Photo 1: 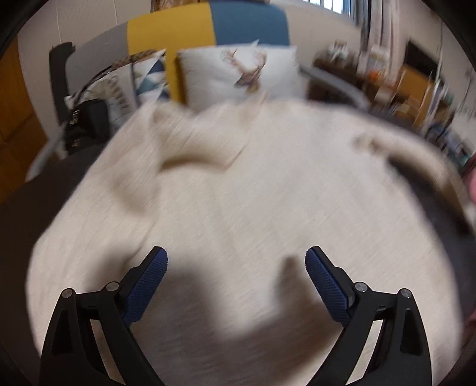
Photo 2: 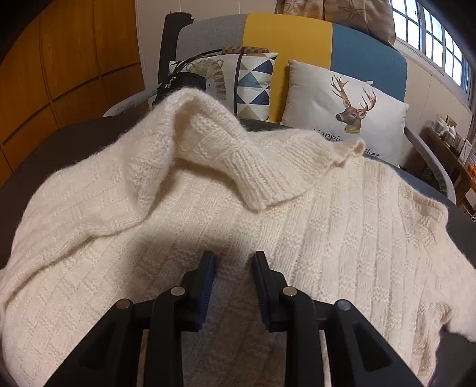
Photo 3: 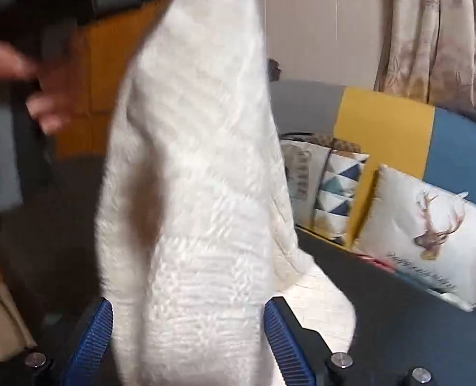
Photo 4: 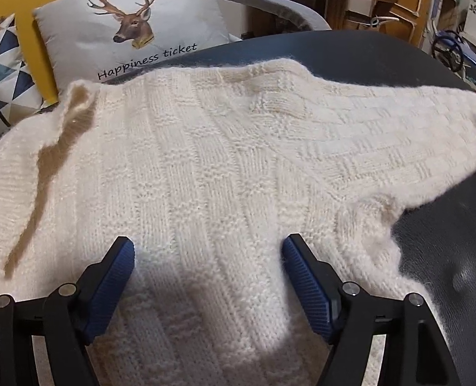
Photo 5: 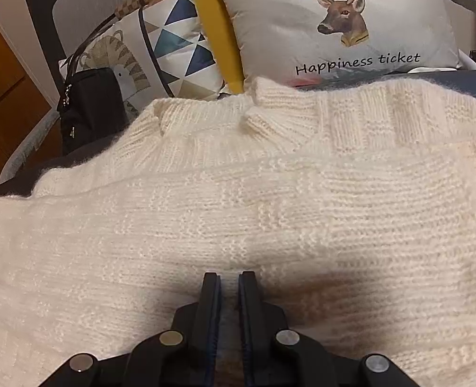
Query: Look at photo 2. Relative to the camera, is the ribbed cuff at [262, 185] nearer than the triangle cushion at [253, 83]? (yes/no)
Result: yes
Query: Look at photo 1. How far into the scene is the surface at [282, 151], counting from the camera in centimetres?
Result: 20.7 cm or so.
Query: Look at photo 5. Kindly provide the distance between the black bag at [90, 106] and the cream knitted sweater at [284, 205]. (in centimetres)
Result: approx 62.0 cm
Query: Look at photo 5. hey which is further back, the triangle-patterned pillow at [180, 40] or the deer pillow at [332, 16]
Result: The triangle-patterned pillow is more distant.
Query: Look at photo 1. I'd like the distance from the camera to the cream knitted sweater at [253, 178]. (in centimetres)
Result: Looks like 18.1 cm.
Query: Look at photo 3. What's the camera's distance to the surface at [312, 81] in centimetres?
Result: Estimated at 119.5 cm.
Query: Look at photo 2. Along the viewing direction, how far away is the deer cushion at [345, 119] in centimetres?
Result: That's 48.8 cm.
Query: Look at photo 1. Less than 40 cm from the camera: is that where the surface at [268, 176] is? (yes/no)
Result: yes
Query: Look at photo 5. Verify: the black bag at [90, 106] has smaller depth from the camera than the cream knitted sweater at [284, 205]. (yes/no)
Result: no
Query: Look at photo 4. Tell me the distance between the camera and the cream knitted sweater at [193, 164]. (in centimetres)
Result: About 13.1 cm from the camera.
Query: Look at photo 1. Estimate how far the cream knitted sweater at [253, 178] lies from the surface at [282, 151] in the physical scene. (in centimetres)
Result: 5.9 cm or so.
